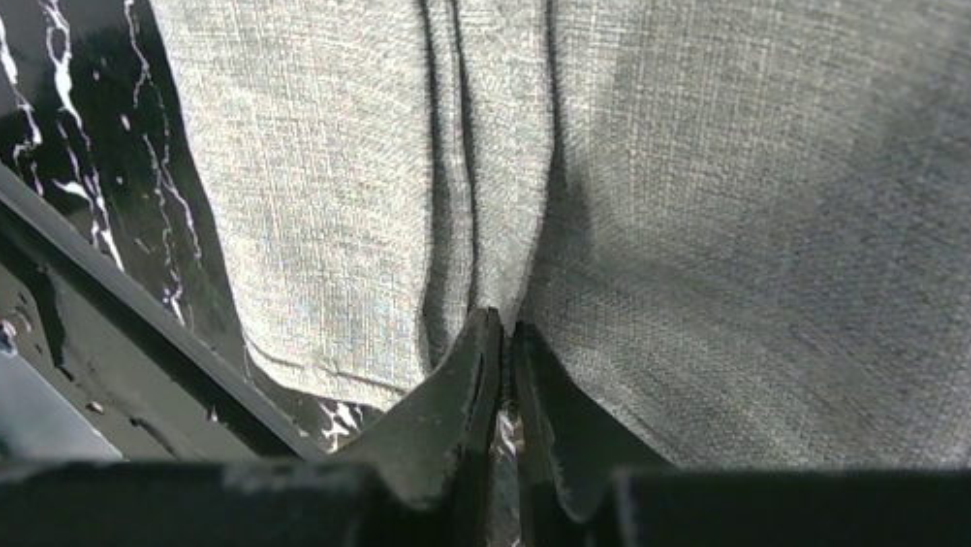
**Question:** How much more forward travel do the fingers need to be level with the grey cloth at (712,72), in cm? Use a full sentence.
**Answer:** The along-axis distance from the fingertips to the grey cloth at (712,72) works out to 1.1 centimetres.

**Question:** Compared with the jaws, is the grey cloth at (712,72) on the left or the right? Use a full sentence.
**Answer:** Relative to my fingers, the grey cloth at (712,72) is on my right.

